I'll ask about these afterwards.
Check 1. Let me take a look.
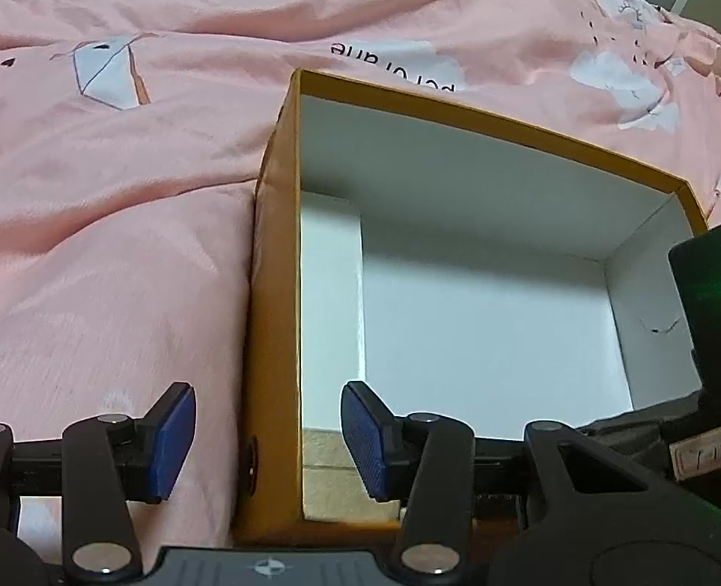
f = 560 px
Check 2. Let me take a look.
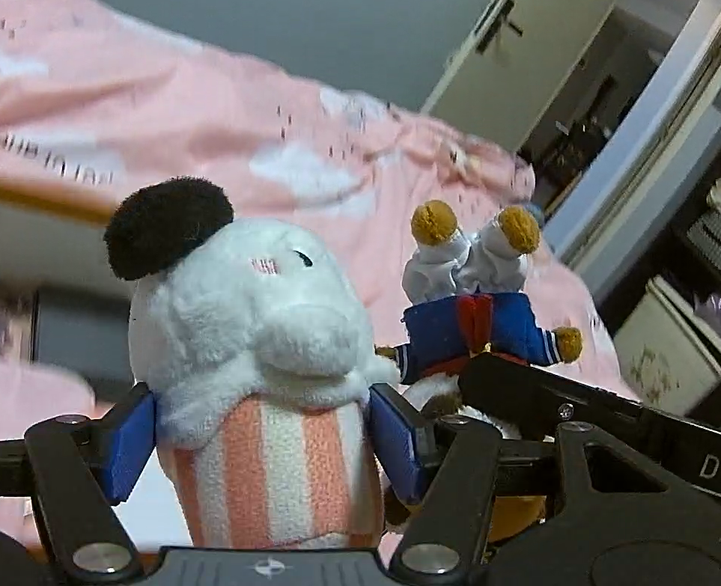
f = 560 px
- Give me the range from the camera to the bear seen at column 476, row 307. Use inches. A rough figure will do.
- 7 in
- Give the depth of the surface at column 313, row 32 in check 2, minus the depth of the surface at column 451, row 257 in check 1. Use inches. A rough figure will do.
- 62 in
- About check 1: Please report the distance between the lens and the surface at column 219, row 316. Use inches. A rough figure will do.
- 10 in
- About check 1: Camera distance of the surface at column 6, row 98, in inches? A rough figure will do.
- 12 in
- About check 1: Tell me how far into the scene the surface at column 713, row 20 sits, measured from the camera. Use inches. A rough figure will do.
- 66 in
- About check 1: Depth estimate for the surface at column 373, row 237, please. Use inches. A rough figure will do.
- 14 in
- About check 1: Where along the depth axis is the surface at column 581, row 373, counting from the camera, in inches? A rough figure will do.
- 15 in
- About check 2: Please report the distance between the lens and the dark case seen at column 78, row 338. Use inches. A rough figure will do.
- 13 in
